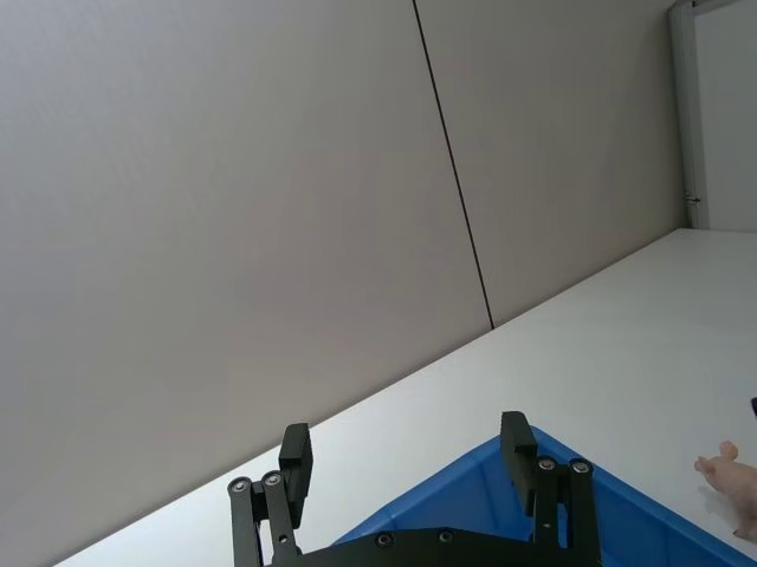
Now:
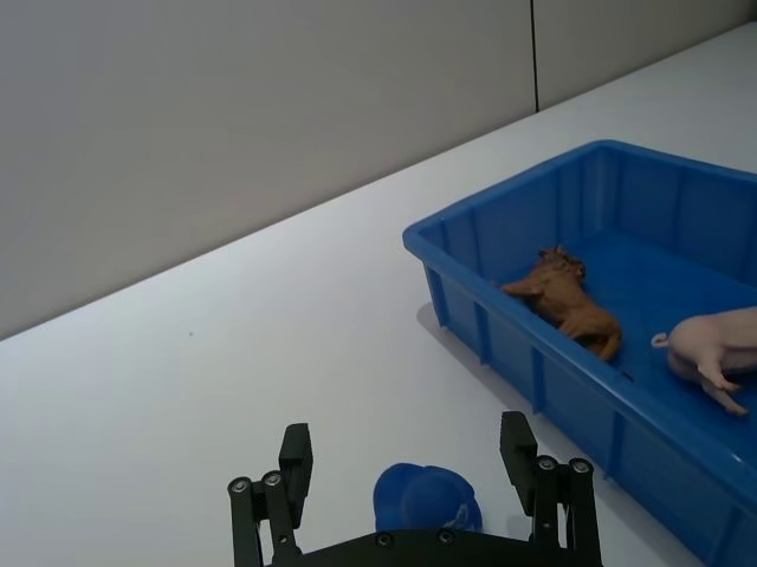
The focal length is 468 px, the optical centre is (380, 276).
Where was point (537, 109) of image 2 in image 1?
[492, 324]
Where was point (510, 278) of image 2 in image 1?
out of view
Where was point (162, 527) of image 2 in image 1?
out of view
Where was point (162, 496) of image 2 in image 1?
out of view
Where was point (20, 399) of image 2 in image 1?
out of view
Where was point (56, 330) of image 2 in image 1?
out of view
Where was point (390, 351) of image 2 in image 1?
out of view
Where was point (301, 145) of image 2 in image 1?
[255, 393]
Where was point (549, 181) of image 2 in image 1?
[466, 479]
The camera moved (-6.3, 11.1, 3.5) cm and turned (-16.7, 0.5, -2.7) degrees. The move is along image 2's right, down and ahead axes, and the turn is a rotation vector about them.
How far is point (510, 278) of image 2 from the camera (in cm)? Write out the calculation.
Match in image 1: out of view, so can't triangulate
Depth ≈ 33.4 cm
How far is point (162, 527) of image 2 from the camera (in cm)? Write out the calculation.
Match in image 1: out of view, so can't triangulate
Depth ≈ 24.1 cm
